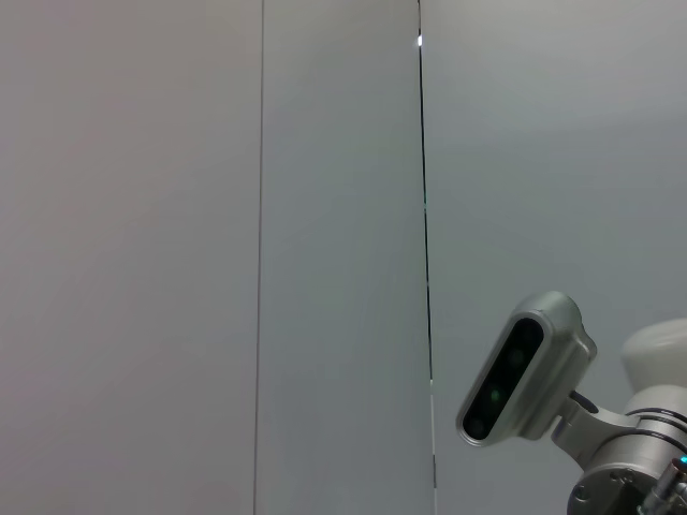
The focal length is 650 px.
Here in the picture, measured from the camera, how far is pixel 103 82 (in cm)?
47.3

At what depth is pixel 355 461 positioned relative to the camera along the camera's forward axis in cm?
73.0

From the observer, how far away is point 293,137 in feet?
2.181

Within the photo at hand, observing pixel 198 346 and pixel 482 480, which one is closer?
pixel 198 346

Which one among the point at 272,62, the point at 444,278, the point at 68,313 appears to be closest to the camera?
the point at 68,313

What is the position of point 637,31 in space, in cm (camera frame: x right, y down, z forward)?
(36.1, -27.5, 79.2)

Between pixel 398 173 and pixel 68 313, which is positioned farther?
pixel 398 173

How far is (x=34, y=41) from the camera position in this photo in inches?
16.90

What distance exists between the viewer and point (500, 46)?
86.2cm

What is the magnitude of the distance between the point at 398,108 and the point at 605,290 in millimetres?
348

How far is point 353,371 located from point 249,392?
0.179 meters

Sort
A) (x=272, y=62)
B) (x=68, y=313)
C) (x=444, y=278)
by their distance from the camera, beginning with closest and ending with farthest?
(x=68, y=313)
(x=272, y=62)
(x=444, y=278)

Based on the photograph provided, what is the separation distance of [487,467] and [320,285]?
372 mm

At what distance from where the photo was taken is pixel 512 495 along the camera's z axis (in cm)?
85.1

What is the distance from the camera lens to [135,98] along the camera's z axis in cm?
49.7

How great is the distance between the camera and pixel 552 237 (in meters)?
0.835

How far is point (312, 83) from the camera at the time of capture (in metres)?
0.700

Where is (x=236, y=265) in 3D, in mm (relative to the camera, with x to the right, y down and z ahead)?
(-89, 5, 582)

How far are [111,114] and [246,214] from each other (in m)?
0.158

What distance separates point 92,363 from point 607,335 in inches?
24.29

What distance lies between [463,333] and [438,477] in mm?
199

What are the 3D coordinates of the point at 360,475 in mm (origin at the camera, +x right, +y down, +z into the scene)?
(27, 242, 737)

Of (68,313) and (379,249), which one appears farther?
(379,249)
